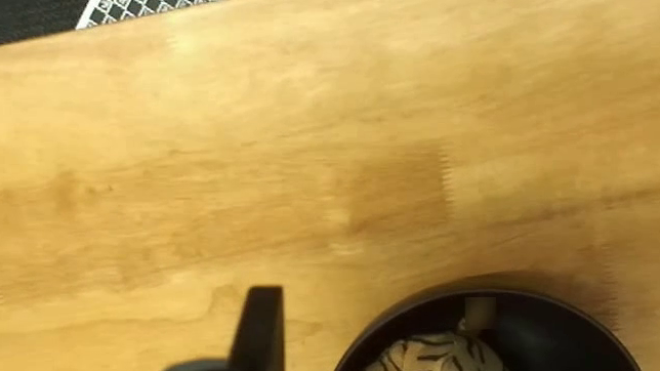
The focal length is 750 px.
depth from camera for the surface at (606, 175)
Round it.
16 inches

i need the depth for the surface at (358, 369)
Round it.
16 inches

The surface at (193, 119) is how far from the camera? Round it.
16 inches

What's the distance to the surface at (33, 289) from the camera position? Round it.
18 inches

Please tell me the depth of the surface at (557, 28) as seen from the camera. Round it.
15 inches

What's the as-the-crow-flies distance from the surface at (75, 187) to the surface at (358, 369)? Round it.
8 inches

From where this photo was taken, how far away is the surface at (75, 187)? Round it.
17 inches

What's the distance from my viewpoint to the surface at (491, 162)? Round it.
16 inches

